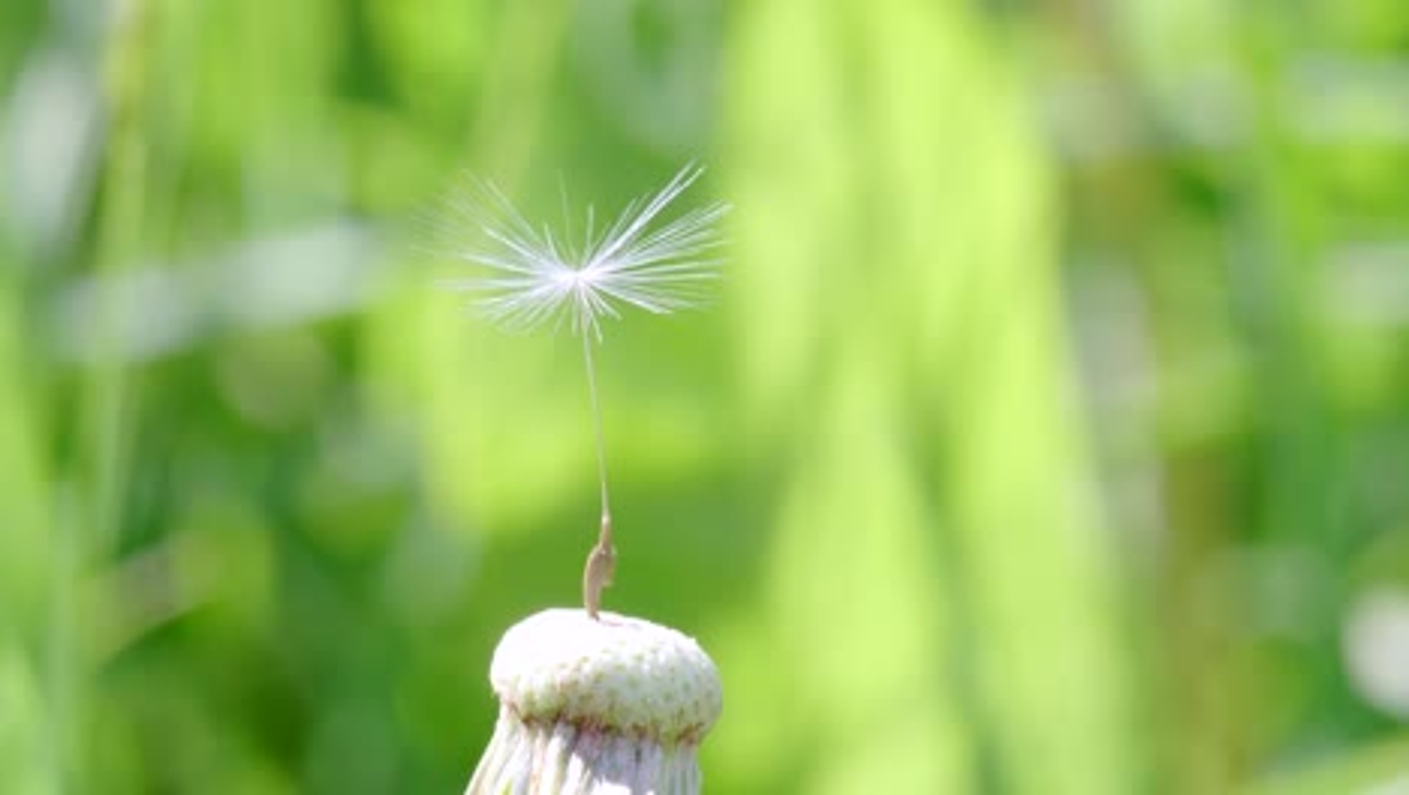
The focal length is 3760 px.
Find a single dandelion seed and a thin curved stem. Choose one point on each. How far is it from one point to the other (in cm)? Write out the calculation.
Single dandelion seed: pixel (591, 293), depth ≈ 12.8 cm
Thin curved stem: pixel (597, 435), depth ≈ 11.7 cm
Difference across the image ≈ 0.5 cm
Depth difference = 12.8 − 11.7 = 1.1 cm
Distance = √(difference across the image² + depth difference²) = √(0.5² + 1.1²) = 1.2 cm
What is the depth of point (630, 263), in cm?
12.9
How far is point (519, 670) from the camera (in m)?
0.107
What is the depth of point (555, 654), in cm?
10.6
